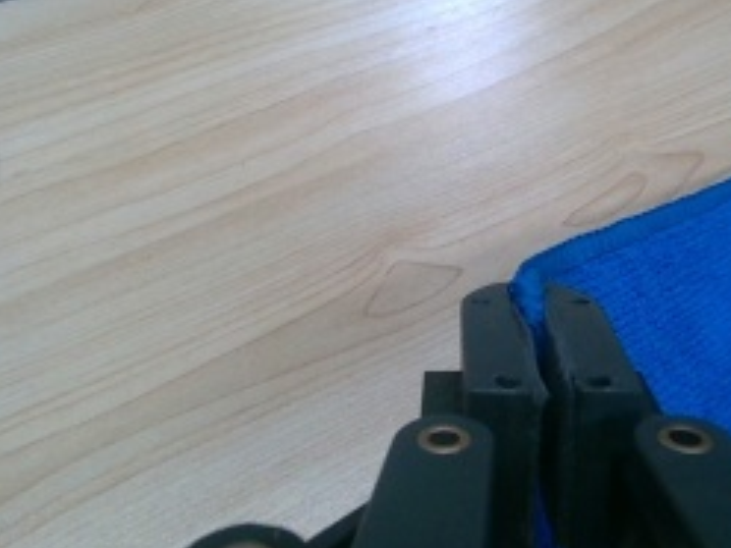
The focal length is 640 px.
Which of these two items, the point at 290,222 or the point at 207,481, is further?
the point at 290,222

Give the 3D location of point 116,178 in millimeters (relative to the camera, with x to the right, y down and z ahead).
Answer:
(-76, -30, 213)

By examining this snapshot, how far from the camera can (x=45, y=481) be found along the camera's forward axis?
160 millimetres

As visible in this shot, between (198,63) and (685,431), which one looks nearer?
(685,431)

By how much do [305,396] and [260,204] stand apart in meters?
0.066

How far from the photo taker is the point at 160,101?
9.12 inches

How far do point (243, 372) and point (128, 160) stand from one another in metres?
0.087

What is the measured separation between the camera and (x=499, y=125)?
221 millimetres

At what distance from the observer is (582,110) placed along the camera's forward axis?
0.224 m

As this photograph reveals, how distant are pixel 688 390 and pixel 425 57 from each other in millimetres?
151

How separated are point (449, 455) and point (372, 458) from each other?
0.093 meters

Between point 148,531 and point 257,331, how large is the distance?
2.18 inches

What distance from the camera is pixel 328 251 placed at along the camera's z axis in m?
0.193

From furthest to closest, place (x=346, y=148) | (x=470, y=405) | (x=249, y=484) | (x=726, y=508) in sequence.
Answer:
(x=346, y=148) → (x=249, y=484) → (x=470, y=405) → (x=726, y=508)

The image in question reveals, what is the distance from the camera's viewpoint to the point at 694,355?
0.168 meters

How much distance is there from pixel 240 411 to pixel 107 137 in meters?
0.110

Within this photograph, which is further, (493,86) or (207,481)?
(493,86)

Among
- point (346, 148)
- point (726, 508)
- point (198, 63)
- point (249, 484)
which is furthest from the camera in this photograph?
point (198, 63)

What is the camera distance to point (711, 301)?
0.575 feet

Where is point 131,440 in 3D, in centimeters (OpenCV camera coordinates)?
(-5.7, 4.1, 16.5)

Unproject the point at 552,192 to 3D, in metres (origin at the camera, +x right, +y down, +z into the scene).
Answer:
(0.061, -0.026, 0.203)

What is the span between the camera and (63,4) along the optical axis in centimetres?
26.3

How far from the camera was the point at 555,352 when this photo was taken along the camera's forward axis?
0.088 meters
